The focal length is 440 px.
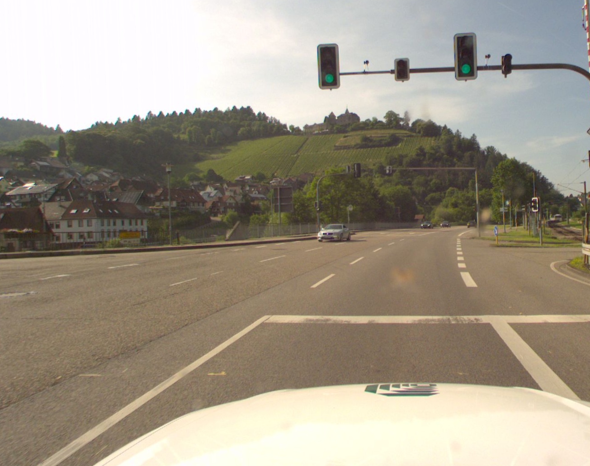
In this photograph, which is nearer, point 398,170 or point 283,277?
point 283,277

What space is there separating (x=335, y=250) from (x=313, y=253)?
7.65 ft

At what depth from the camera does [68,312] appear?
8438mm

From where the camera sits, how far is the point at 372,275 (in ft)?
40.4

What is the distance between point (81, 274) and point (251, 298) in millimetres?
7320

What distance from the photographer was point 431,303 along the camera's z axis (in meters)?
7.72

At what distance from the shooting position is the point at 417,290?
9.37 metres

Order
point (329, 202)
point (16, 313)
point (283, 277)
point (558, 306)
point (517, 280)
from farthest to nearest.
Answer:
point (329, 202), point (283, 277), point (517, 280), point (16, 313), point (558, 306)

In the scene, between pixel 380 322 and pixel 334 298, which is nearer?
pixel 380 322

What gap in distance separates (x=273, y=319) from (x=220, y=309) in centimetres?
141

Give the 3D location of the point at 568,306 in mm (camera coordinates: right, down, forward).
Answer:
(4782, 1302, 6858)

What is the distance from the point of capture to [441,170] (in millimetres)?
36066

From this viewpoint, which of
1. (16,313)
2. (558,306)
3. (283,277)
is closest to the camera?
(558,306)

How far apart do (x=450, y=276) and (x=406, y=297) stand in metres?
3.66

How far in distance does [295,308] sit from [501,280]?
5.95 m

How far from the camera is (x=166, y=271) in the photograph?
1434 cm

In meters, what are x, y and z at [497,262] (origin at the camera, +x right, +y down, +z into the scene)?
(7.60, 1.13, 15.22)

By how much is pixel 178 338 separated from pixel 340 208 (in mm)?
74389

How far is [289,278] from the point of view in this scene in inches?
478

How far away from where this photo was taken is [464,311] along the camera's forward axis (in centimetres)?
703

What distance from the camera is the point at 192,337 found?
630 cm

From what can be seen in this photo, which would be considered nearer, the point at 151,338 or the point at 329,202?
the point at 151,338

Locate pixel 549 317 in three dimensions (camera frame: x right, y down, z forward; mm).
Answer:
(3933, 1314, 6139)
